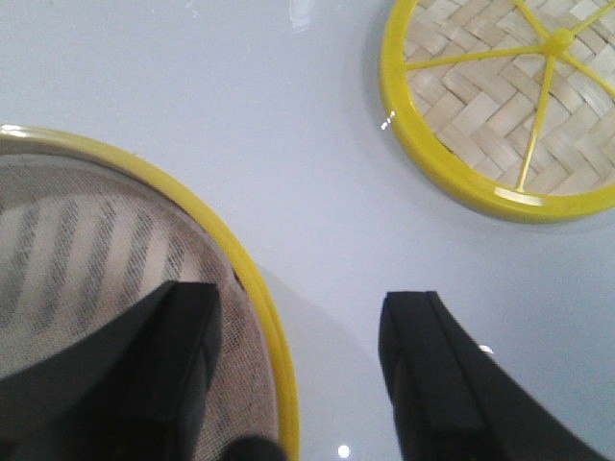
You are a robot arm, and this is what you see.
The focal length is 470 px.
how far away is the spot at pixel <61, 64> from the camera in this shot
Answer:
I'd say 12.8 in.
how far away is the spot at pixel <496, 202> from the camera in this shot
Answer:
I'd say 12.1 in.
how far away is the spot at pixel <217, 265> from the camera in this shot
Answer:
I'd say 7.9 in.
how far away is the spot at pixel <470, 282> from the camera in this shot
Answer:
I'd say 12.2 in.
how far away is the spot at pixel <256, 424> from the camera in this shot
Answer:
I'd say 8.0 in.
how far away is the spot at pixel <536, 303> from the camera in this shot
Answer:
I'd say 12.2 in.
